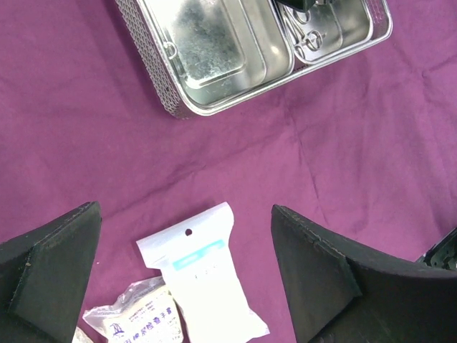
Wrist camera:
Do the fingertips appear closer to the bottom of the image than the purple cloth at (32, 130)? yes
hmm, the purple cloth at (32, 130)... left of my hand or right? left
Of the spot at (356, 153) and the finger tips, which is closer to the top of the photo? the spot at (356, 153)
